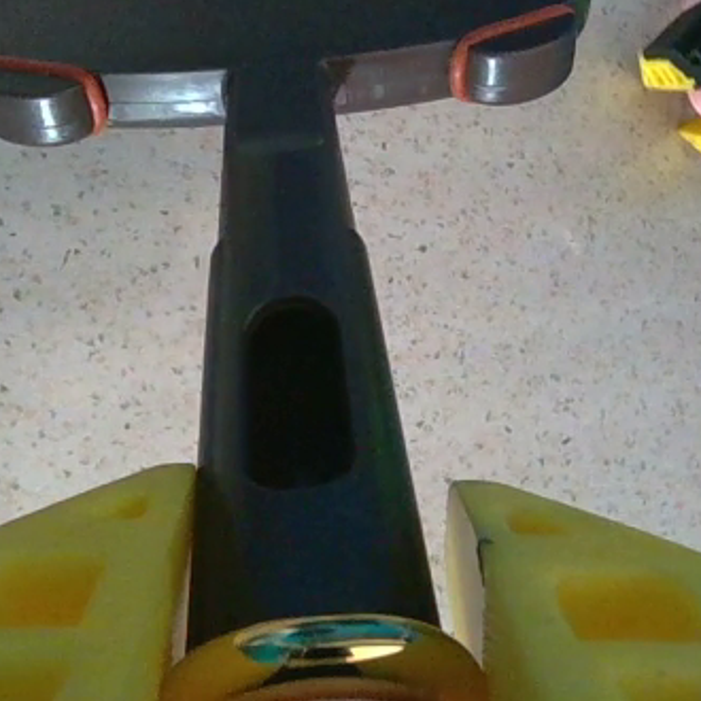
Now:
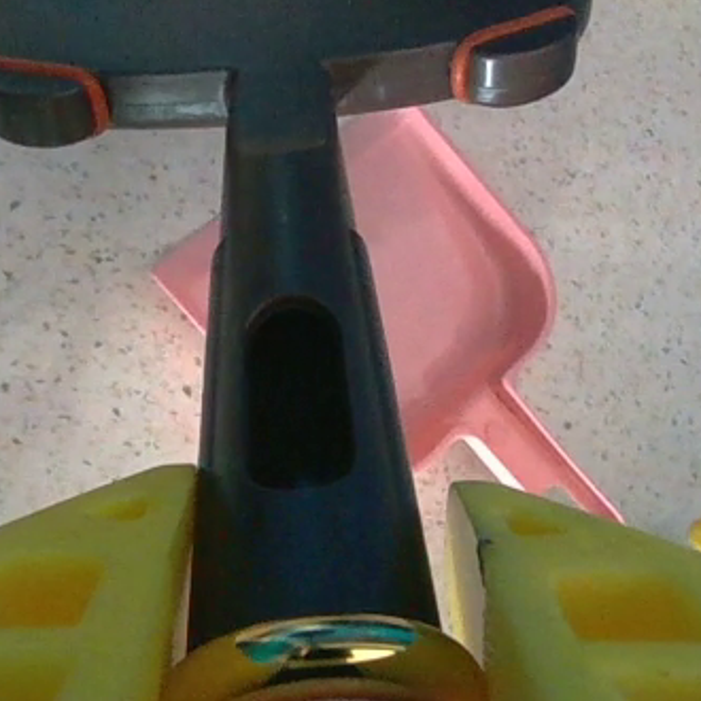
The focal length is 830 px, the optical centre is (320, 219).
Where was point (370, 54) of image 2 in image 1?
moved
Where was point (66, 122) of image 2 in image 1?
moved
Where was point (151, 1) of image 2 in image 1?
moved
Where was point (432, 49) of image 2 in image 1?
moved
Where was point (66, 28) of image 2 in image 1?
moved
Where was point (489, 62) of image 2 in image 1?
moved
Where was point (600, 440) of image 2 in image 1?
[457, 259]
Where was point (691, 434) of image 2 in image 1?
[546, 243]
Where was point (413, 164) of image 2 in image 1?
out of view
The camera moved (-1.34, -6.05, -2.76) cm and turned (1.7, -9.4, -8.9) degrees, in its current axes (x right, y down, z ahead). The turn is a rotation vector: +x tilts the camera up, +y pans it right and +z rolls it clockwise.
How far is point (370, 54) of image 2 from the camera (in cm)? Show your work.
Match in image 1: it moved, so can't triangulate
Depth by eye: about 15.2 cm
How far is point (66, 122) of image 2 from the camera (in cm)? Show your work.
Match in image 1: it moved, so can't triangulate
Depth by eye: about 15.5 cm
